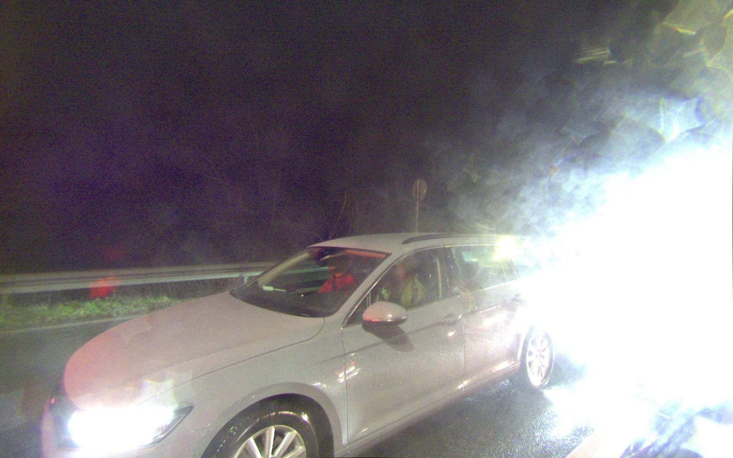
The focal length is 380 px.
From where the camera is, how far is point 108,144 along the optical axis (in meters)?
13.8

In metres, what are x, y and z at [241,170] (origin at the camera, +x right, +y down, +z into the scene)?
(-5.69, -2.47, 17.92)

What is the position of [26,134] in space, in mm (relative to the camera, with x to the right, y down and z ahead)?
(-19677, -5094, 22259)

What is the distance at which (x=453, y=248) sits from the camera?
321 cm

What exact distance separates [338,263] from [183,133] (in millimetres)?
11828

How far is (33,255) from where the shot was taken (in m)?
24.0

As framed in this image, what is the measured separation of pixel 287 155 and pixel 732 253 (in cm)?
1575

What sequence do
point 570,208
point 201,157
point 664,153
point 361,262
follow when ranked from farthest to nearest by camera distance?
point 664,153 → point 570,208 → point 201,157 → point 361,262

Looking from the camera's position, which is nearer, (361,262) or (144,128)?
(361,262)

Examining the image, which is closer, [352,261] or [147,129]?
[352,261]

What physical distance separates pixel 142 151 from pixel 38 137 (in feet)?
41.8

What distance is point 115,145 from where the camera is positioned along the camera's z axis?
13594 mm

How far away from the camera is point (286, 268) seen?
3.55 metres

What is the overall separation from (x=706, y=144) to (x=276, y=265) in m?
74.8

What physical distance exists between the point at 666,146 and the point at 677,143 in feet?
2.62

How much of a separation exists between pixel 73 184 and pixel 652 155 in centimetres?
8957

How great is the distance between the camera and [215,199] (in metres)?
17.2

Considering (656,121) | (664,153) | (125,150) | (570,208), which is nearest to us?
(125,150)

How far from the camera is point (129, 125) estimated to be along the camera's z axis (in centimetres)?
1325

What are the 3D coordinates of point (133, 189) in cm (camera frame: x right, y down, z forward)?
(-768, -116, 1278)

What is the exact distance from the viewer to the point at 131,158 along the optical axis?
14195 mm

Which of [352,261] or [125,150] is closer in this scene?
[352,261]

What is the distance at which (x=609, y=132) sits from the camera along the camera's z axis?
180ft
